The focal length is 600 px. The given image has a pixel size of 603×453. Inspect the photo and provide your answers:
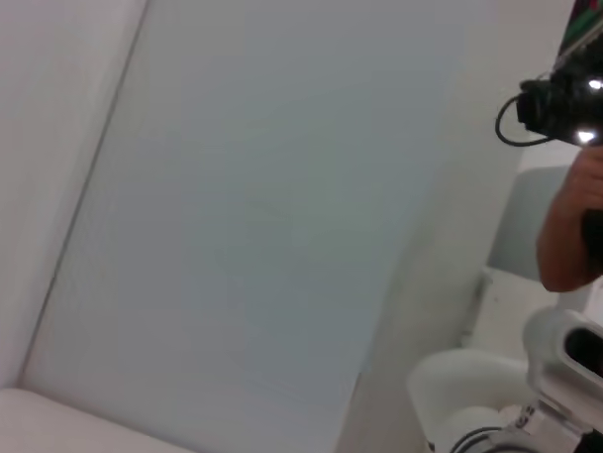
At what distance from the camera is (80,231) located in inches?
27.26

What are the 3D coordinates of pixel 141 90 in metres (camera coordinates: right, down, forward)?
(-0.183, -0.155, 0.693)

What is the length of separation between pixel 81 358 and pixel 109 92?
0.303 m

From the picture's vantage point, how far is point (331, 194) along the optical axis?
26.94 inches

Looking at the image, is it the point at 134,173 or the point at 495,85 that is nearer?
the point at 134,173

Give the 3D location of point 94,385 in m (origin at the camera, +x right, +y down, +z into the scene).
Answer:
(-0.235, 0.180, 0.689)

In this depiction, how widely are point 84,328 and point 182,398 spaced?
0.137 metres

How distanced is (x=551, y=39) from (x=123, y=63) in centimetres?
120.9

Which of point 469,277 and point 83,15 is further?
point 469,277

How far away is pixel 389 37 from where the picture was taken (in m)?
0.684

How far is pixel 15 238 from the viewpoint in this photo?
0.595 meters

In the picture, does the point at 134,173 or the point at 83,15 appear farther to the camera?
the point at 134,173

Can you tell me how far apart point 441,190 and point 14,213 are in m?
1.103

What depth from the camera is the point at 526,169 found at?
5.267ft

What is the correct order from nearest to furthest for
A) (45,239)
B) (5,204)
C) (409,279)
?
(5,204) < (45,239) < (409,279)

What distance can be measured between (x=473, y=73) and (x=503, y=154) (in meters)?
0.212

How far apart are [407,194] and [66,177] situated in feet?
1.229

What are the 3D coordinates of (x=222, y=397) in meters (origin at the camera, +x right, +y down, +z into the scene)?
(-0.090, 0.195, 0.685)

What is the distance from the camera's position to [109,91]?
0.685 metres

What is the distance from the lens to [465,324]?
1.525 metres

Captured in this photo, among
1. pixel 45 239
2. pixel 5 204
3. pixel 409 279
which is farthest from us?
pixel 409 279

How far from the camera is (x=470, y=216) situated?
1.509 m

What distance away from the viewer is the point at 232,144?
688mm
